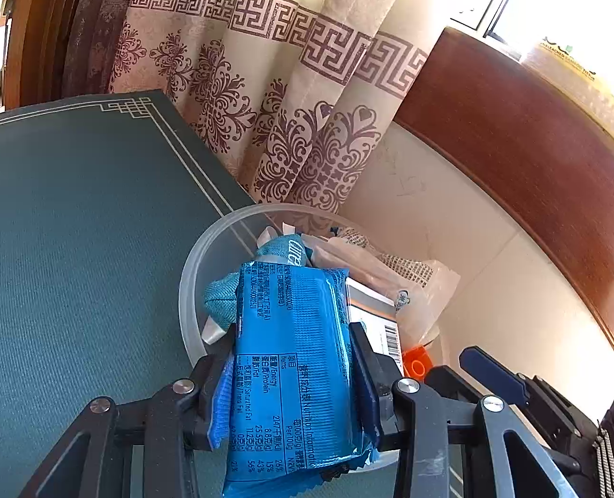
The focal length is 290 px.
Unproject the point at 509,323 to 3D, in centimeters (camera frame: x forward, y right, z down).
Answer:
(22.0, 19.2, 6.8)

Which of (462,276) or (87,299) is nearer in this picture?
(87,299)

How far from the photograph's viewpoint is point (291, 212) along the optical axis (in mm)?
263

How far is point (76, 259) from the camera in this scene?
0.547 ft

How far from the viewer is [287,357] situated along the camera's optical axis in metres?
0.10

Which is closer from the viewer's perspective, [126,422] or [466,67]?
[126,422]

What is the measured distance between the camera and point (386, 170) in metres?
0.28

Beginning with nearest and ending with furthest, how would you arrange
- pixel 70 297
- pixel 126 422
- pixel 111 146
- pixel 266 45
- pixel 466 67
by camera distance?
pixel 126 422, pixel 70 297, pixel 466 67, pixel 266 45, pixel 111 146

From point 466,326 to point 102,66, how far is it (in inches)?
36.52

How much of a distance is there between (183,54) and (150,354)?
0.40 m

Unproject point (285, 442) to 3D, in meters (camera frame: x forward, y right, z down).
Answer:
(0.078, -0.006, 0.061)

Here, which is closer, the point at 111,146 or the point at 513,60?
the point at 513,60

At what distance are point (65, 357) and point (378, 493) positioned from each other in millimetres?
225

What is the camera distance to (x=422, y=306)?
207mm

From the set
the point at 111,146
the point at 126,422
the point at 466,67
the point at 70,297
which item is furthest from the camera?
the point at 111,146

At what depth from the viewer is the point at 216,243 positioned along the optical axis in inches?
7.87

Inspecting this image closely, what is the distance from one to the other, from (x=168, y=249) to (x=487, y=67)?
0.30 metres

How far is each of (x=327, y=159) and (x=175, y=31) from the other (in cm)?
46.4

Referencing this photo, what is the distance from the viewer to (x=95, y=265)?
17.3 cm

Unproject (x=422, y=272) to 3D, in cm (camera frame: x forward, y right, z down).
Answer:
(21.8, 9.1, 1.9)

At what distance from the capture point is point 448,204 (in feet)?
0.80

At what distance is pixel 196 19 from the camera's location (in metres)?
0.29

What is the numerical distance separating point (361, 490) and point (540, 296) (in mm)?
215
